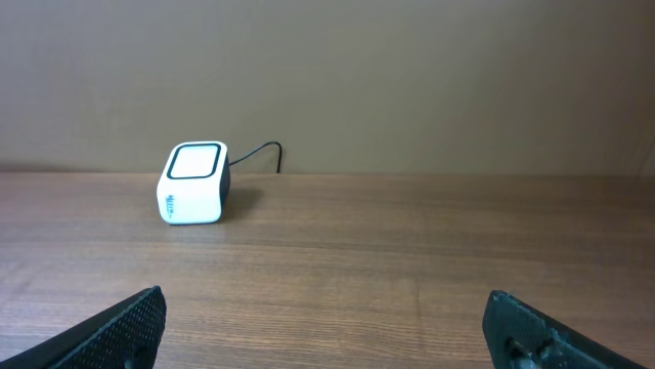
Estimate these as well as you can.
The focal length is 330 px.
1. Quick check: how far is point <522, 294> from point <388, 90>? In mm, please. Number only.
360
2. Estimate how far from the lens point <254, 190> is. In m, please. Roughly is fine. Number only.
0.58
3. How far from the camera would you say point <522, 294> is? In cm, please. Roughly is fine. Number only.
35
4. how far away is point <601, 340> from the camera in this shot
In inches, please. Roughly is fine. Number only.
12
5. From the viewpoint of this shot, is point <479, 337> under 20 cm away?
No.
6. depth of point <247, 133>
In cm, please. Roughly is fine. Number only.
62
